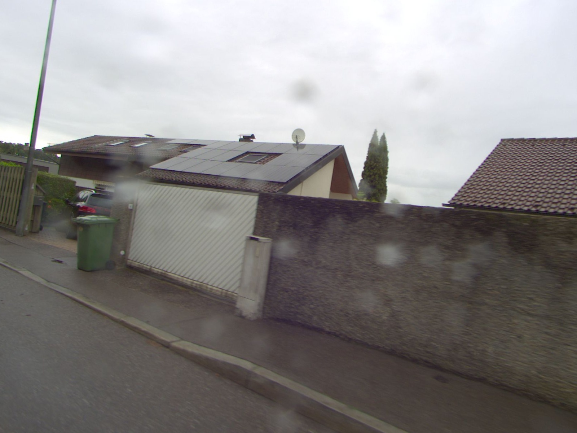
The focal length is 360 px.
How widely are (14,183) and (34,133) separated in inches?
78.6

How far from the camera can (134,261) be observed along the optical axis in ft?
25.2

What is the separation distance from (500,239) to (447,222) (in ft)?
1.79

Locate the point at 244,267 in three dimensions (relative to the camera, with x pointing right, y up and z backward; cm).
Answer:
(-69, -77, -562)

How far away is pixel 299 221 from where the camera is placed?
5.11 meters

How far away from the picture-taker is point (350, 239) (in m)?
4.63

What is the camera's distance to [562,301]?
333 cm

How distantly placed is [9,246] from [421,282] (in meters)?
9.56

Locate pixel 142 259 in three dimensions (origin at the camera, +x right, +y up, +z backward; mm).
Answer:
(-3051, -879, -7523)

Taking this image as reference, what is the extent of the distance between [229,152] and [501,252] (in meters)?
16.9

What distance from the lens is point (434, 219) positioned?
160 inches

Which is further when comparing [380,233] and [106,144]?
[106,144]

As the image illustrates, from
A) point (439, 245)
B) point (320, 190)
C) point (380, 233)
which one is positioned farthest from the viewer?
point (320, 190)

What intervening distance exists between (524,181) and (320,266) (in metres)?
10.5

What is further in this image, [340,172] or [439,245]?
[340,172]

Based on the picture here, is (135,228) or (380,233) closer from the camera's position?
(380,233)

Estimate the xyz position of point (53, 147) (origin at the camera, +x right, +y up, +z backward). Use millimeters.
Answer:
(-16455, 4645, -25636)

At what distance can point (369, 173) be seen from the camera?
14502 mm

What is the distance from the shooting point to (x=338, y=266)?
4.68m

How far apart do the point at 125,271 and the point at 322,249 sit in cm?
476

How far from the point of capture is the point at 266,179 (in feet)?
47.6

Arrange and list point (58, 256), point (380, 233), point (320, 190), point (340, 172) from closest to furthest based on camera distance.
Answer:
point (380, 233) < point (58, 256) < point (320, 190) < point (340, 172)

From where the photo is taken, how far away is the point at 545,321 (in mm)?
3365
